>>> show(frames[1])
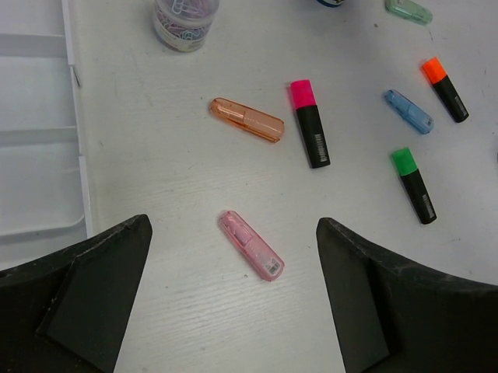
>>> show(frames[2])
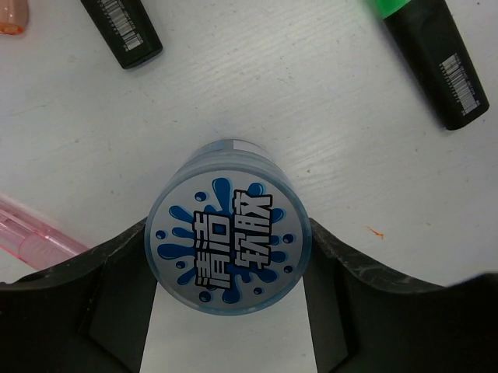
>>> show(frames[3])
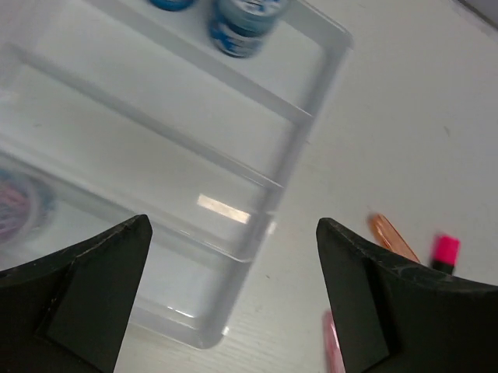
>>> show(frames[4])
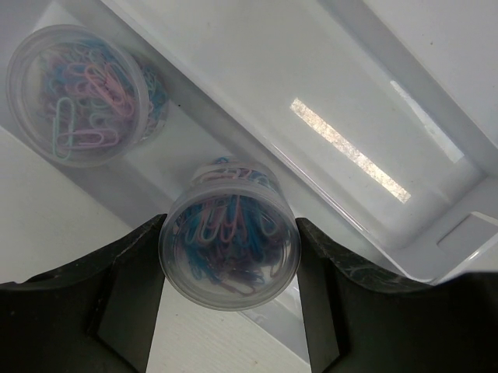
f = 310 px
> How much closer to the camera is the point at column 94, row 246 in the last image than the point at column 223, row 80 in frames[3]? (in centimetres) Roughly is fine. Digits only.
11
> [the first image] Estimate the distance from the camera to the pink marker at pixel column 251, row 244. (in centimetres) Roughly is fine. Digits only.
31
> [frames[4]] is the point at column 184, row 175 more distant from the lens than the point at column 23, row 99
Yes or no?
yes
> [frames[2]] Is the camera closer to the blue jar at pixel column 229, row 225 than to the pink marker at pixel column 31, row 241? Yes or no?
yes
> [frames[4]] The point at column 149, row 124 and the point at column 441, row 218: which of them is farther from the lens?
point at column 441, row 218
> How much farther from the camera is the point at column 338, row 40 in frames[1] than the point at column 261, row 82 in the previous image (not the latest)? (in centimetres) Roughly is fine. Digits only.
8
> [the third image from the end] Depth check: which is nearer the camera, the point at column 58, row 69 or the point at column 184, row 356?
point at column 58, row 69
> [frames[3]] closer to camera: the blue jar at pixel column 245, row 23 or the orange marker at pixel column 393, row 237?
blue jar
